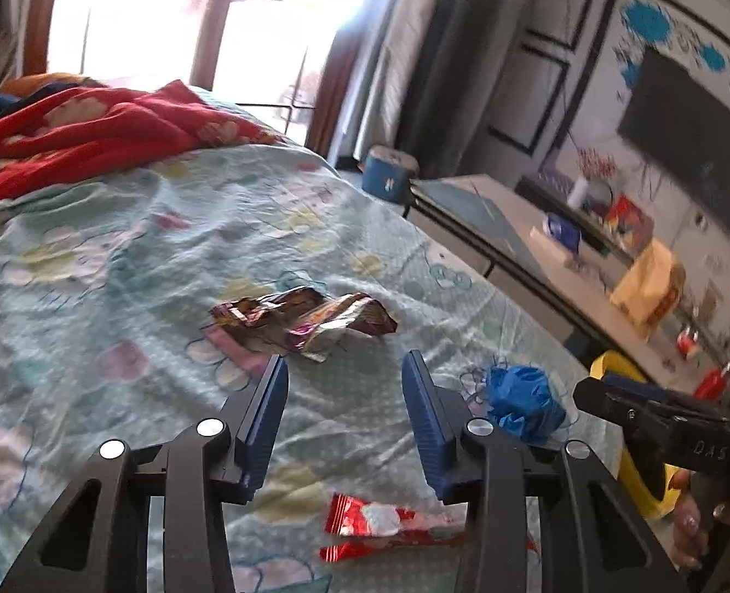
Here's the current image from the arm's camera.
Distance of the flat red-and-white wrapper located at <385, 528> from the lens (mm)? 128 millimetres
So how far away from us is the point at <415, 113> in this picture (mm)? 1942 millimetres
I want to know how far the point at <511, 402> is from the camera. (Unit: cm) 20.1 centimetres
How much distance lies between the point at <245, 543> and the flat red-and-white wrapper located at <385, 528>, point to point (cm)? 6.3 centimetres
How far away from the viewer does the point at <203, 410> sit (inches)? 6.0 inches
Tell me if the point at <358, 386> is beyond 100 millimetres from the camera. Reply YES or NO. YES
